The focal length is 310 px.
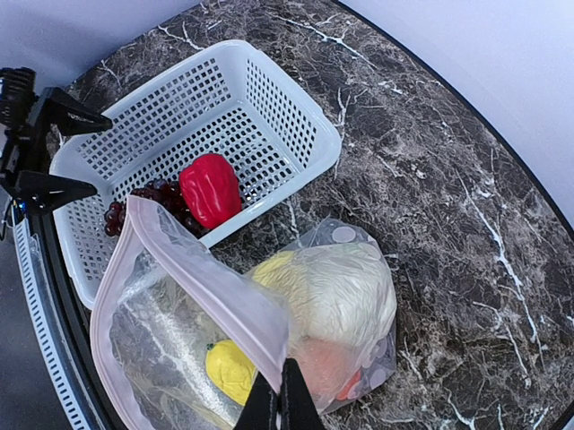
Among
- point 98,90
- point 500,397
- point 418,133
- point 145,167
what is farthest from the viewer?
point 98,90

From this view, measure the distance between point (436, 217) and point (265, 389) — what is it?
37.9cm

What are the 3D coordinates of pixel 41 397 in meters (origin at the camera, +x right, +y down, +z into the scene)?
(-0.395, 0.303, 0.343)

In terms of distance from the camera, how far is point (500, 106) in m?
0.397

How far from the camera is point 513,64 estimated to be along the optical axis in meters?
0.329

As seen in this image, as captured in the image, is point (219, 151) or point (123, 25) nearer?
point (219, 151)

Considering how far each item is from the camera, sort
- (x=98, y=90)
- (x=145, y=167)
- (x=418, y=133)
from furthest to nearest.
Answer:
1. (x=98, y=90)
2. (x=145, y=167)
3. (x=418, y=133)

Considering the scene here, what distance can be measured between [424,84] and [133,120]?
47.9 centimetres

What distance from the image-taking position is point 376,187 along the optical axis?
40.6 centimetres

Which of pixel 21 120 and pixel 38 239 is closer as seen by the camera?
pixel 21 120

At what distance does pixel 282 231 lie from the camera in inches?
15.75

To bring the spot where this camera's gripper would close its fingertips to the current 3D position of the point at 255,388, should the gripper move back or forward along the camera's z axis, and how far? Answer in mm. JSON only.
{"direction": "back", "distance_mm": 19}

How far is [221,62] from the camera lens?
411 mm

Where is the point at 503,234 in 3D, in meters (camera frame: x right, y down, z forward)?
(0.323, 0.027, 0.360)

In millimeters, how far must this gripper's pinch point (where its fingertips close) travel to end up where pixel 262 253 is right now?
300

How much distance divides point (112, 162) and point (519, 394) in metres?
0.691

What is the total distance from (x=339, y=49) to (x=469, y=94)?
252 millimetres

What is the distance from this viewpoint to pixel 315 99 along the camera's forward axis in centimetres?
47.0

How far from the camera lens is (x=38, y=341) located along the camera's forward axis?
0.377 metres

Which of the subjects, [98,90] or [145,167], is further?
[98,90]

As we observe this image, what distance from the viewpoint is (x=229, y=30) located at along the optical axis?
0.561 metres

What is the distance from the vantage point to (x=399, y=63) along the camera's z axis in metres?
0.480

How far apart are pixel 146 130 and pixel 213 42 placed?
26.4cm

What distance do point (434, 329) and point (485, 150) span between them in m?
0.288

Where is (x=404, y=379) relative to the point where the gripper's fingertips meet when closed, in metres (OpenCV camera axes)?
(0.154, 0.148, 0.224)

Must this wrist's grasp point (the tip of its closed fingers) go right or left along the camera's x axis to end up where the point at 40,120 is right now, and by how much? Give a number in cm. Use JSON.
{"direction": "left", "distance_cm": 23.8}

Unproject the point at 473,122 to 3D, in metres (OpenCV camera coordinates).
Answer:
(0.322, -0.155, 0.424)
